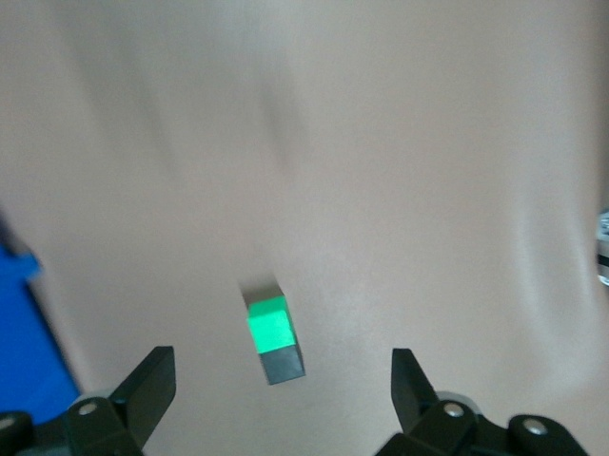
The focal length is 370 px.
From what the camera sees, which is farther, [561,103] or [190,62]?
[561,103]

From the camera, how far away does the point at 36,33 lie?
27.3 centimetres

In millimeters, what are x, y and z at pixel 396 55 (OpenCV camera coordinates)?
(70, -139, 289)

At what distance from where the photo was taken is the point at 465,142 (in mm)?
309

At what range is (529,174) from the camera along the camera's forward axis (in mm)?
319

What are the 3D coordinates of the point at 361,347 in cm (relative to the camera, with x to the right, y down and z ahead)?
(5.1, 10.9, 34.7)

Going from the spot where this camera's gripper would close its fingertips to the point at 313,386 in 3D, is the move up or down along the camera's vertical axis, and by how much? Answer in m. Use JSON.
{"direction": "down", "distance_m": 0.087}

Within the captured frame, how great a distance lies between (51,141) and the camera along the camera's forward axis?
0.29 m

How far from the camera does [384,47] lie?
28.7 centimetres

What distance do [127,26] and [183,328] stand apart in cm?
25.0

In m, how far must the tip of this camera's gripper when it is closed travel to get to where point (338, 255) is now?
0.17

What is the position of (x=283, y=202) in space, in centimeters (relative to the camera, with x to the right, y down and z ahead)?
(-2.0, -2.5, 31.1)

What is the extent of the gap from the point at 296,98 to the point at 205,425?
316mm

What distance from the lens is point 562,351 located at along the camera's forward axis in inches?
14.25

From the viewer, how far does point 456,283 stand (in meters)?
0.34

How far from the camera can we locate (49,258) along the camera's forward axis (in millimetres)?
311

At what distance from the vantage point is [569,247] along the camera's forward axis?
337 millimetres

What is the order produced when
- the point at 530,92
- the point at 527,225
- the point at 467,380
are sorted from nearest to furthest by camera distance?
the point at 530,92
the point at 527,225
the point at 467,380

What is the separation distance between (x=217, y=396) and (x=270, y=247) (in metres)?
0.16

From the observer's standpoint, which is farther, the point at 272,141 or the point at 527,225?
the point at 527,225

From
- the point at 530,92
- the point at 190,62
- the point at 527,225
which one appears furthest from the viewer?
the point at 527,225

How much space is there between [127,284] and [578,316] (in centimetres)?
42.3

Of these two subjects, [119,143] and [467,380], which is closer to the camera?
[119,143]

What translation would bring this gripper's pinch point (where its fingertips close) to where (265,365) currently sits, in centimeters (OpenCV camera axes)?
(-2.6, 5.4, 15.7)

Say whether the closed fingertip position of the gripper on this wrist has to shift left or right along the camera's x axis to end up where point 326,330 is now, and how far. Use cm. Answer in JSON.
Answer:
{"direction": "right", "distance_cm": 2.8}

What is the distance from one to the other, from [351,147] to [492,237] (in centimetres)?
15.2

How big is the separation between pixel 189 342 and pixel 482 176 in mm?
300
